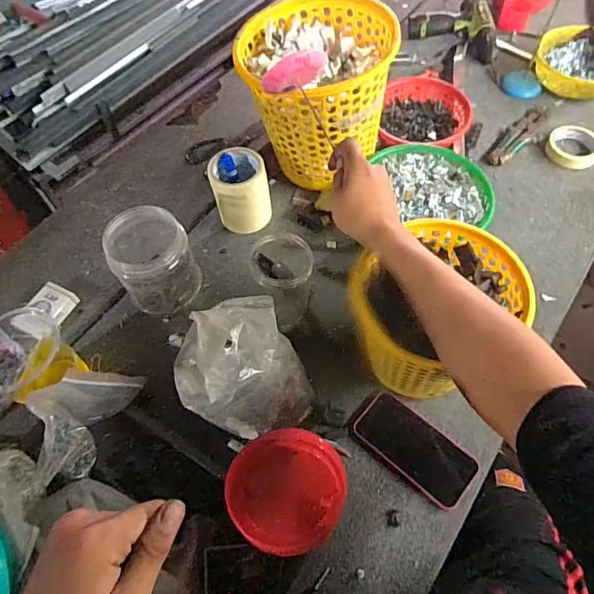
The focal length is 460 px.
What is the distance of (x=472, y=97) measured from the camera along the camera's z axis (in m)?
0.971

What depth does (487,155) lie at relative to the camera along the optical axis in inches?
35.43

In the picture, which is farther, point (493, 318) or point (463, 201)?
point (463, 201)

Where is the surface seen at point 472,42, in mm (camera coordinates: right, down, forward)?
(399, -577, 1055)

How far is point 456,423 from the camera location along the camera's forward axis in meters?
0.639

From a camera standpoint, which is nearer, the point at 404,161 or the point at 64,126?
the point at 404,161

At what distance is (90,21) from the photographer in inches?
62.37

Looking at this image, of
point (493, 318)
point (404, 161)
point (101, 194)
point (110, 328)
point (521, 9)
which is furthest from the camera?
point (521, 9)

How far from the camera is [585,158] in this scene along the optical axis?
889 millimetres

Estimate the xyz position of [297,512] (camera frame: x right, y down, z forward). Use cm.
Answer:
(0.0, 24.6, 53.1)

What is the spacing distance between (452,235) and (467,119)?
41.6 cm

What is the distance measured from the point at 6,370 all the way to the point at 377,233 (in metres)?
0.475

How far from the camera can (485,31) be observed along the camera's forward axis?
103.4 centimetres

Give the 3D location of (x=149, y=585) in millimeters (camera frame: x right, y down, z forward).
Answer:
(-93, 181, 291)

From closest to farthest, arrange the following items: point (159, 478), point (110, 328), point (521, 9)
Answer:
point (159, 478) < point (110, 328) < point (521, 9)

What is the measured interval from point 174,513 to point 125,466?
0.335 meters

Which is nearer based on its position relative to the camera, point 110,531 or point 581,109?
point 110,531

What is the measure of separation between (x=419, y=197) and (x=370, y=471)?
431 mm

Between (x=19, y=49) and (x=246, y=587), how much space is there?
1.736 meters

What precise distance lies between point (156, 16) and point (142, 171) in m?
1.057

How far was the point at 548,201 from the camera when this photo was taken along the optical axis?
2.773ft

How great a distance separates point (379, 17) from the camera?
739 millimetres

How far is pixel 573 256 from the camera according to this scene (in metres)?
0.788
